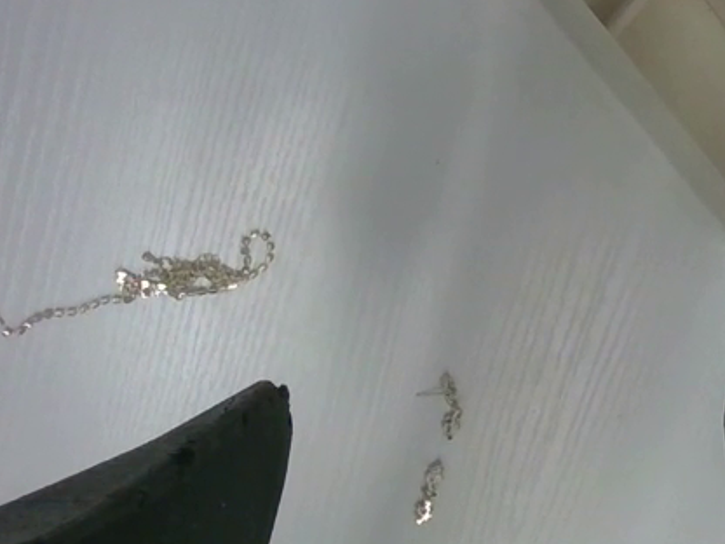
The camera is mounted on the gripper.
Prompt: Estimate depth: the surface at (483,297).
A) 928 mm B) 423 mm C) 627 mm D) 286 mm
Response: D)

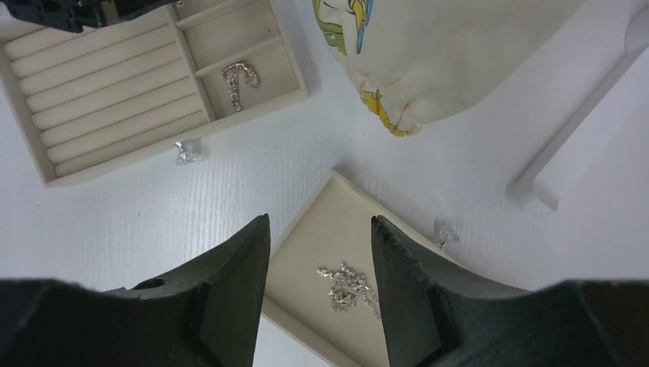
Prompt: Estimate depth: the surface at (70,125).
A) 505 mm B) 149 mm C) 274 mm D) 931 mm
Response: C)

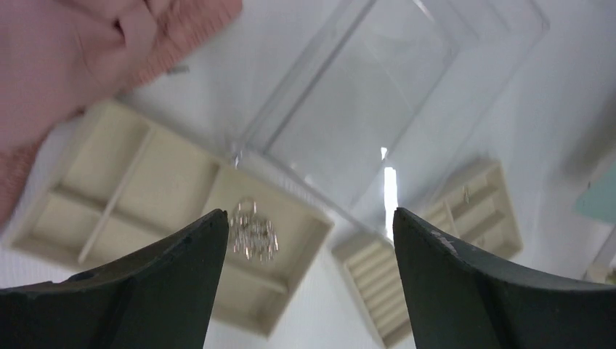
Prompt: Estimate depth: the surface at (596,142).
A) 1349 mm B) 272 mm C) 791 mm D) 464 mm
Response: D)

